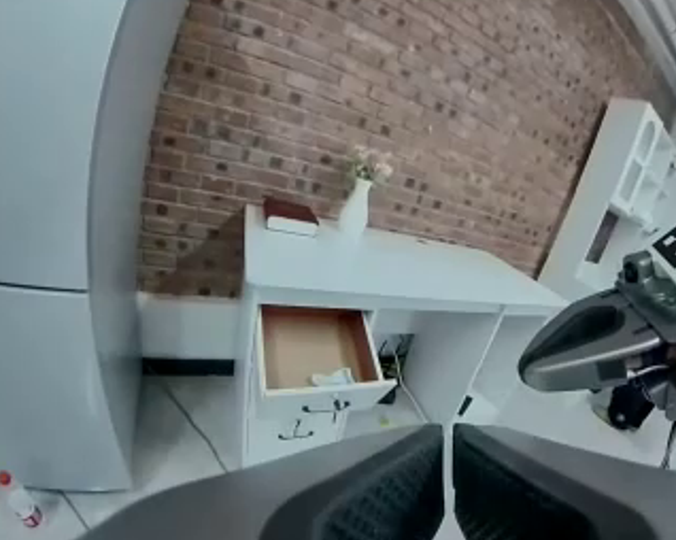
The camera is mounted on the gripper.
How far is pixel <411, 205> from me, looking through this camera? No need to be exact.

164 cm

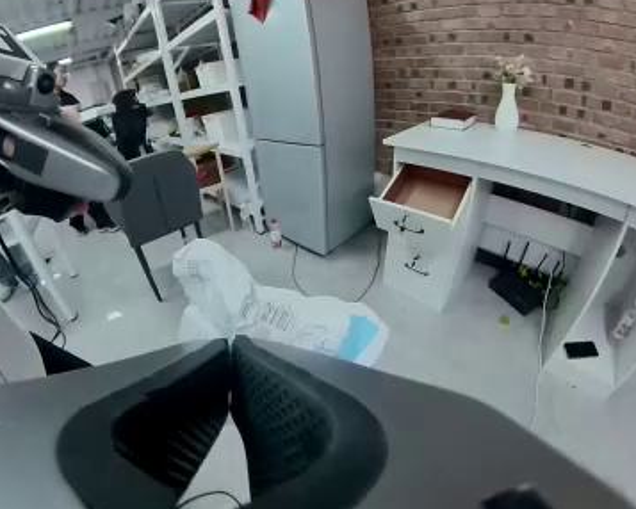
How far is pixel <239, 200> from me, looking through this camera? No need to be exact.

219 cm

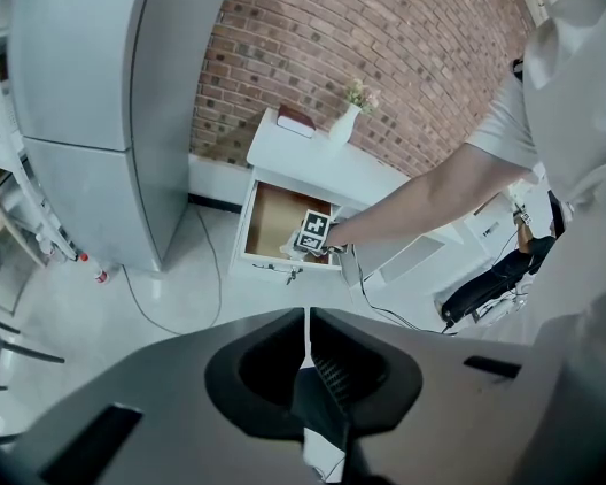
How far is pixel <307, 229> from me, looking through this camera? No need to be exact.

42 cm

